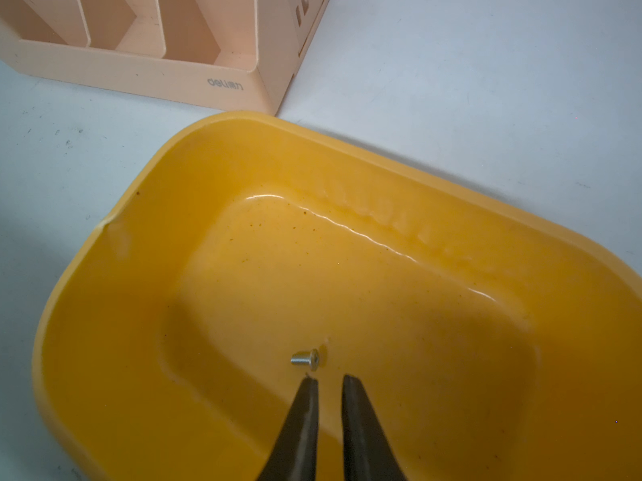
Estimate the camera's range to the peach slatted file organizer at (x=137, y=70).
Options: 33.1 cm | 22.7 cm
22.7 cm
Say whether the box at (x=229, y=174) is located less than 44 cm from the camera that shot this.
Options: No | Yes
Yes
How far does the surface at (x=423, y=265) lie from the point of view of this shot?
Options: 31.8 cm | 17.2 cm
17.2 cm
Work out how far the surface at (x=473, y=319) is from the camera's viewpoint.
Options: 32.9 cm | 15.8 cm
15.8 cm
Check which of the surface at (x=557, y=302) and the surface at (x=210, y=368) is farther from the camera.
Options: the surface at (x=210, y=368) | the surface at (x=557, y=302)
the surface at (x=210, y=368)
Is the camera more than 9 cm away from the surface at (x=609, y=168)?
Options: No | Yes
Yes
